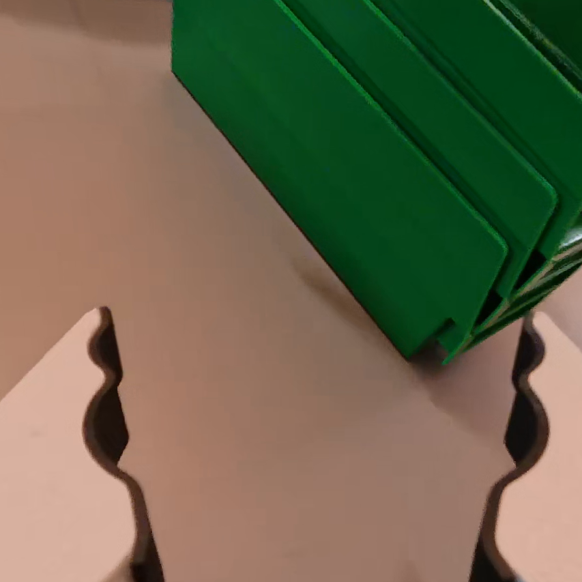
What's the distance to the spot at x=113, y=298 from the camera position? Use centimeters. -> Maybe 27.8 cm.
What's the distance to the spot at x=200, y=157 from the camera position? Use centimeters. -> Maybe 36.6 cm.
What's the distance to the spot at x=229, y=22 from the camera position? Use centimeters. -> Maybe 34.1 cm.
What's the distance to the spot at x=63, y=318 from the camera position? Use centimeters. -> Maybe 26.2 cm.
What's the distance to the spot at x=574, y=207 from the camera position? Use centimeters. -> Maybe 20.8 cm.
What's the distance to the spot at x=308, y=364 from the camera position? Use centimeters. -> Maybe 28.9 cm.
